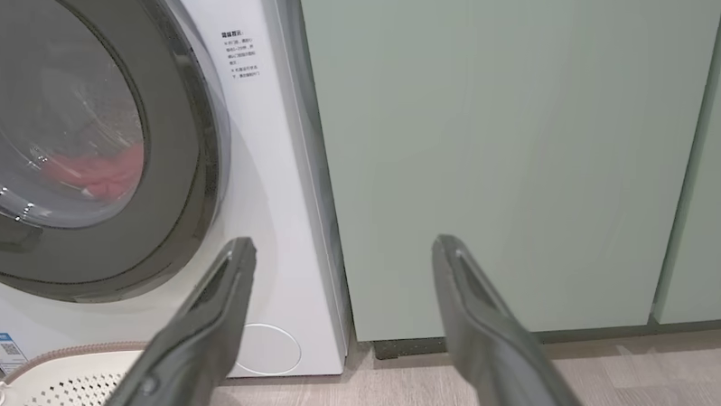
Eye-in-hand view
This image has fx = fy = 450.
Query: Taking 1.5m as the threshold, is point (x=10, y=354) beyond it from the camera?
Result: no
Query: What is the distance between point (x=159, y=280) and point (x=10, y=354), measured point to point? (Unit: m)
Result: about 0.426m
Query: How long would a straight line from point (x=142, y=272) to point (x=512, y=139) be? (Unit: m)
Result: about 0.492m
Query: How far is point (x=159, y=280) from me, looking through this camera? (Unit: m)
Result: about 0.564m
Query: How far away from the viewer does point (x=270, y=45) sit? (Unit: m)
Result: about 0.469m
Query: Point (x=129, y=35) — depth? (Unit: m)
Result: about 0.438m
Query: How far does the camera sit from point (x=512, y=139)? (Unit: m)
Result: about 0.528m
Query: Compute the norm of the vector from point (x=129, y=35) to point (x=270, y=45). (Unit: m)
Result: about 0.141m
